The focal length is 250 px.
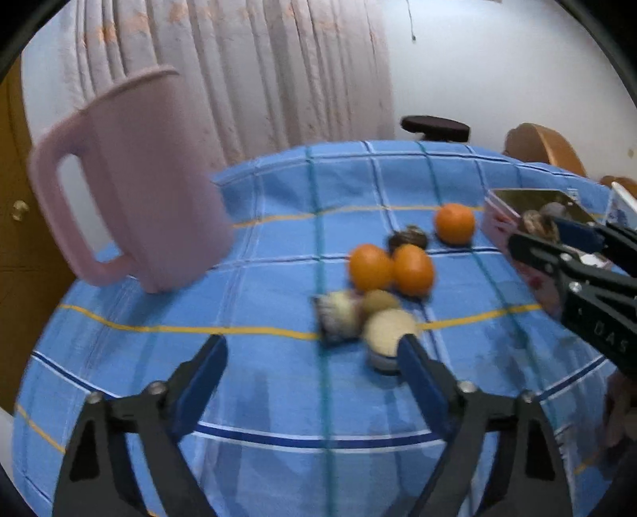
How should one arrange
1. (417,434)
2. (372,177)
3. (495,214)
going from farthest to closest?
(372,177) → (495,214) → (417,434)

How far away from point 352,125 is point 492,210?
1.690 metres

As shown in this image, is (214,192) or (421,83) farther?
(421,83)

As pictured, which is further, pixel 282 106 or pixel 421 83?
pixel 421 83

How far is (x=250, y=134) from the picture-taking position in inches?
37.68

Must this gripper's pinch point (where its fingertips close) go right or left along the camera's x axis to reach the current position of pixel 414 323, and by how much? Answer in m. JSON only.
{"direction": "right", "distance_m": 0.062}

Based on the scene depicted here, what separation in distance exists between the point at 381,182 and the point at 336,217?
0.077 metres

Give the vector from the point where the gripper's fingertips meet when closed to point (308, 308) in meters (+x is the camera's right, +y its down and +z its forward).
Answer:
(-0.002, -0.007, 0.055)

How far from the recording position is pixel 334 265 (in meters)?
0.216

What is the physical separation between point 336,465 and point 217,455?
71mm

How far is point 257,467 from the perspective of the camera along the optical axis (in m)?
0.103

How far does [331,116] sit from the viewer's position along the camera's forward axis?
50.76 inches

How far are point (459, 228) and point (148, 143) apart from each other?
0.288m

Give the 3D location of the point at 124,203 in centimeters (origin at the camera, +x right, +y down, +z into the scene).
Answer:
(-16.1, -5.9, 15.8)

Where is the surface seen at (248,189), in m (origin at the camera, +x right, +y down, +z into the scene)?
(-0.085, -0.111, 0.308)

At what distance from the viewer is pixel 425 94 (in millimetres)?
1684

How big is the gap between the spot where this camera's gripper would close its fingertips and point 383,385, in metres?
0.057

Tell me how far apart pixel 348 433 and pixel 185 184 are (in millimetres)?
231

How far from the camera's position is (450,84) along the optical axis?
1.478 meters

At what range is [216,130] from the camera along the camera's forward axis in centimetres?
76.4

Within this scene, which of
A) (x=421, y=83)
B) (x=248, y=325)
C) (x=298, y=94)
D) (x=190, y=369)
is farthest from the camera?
(x=421, y=83)

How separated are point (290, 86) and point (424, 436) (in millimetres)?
1360

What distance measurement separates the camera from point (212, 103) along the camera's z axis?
728 millimetres

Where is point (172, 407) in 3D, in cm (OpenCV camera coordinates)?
(-4.5, 4.4, 6.0)

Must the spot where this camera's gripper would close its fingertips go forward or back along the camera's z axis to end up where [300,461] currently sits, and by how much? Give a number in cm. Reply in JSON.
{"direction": "back", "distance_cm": 2.6}

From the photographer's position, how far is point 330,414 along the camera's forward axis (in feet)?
0.408

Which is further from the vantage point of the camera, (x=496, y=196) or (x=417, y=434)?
(x=496, y=196)
